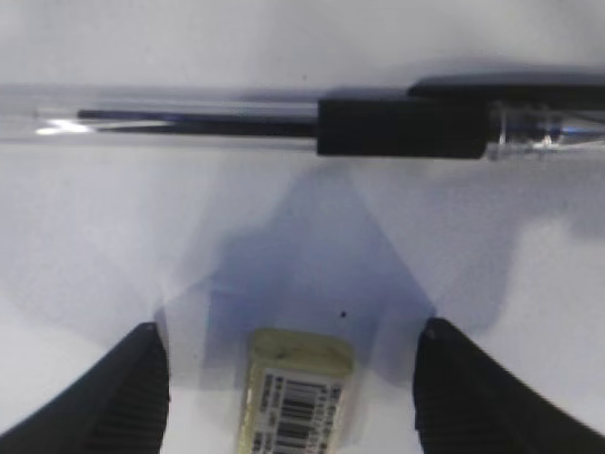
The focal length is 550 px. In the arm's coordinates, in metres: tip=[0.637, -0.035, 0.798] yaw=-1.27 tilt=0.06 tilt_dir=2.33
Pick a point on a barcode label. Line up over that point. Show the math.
Barcode label: pixel (294, 408)
Going straight down, the gripper lands at: (287, 336)
Error right in the picture ≈ 0.002 m
Error up in the picture ≈ -0.009 m
Picture right, in the arm's axes = (cos(yaw), sin(yaw)) = (cos(-1.27), sin(-1.27)) = (0.296, -0.955)
Picture up, in the arm's axes = (-sin(yaw), cos(yaw)) = (0.955, 0.296)
Move = error right × picture right + error up × picture up = 0.002 × (0.296, -0.955) + (-0.009) × (0.955, 0.296) = (-0.008, -0.005) m
Target = tip + move = (0.637, -0.035) + (-0.008, -0.005) = (0.629, -0.040) m
Length of the move = √((-0.008)² + (-0.005)²) = 0.009 m
Lined up before the move (within 0.02 m)? 0.009 < 0.02, so yes
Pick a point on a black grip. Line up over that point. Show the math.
Black grip: pixel (403, 128)
Going straight down, the gripper lands at: (287, 336)
Error right in the picture ≈ 0.020 m
Error up in the picture ≈ 0.049 m
Picture right, in the arm's axes = (cos(yaw), sin(yaw)) = (cos(-1.27), sin(-1.27)) = (0.296, -0.955)
Picture up, in the arm's axes = (-sin(yaw), cos(yaw)) = (0.955, 0.296)
Move = error right × picture right + error up × picture up = 0.020 × (0.296, -0.955) + 0.049 × (0.955, 0.296) = (0.053, -0.005) m
Target = tip + move = (0.637, -0.035) + (0.053, -0.005) = (0.690, -0.040) m
Length of the move = √(0.053² + (-0.005)²) = 0.053 m
Lined up before the move (within 0.02 m)? 0.053 ≥ 0.02, so no
